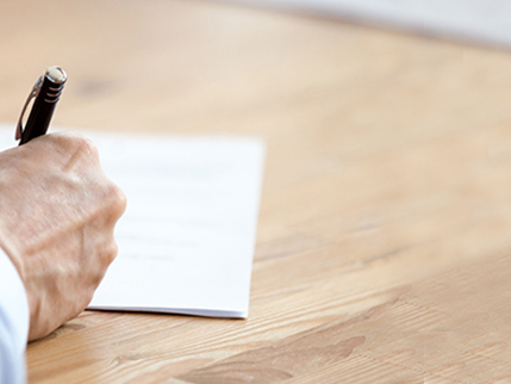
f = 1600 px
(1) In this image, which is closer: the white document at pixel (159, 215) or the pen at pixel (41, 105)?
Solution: the pen
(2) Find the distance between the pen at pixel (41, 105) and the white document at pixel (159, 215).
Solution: 15.5 cm
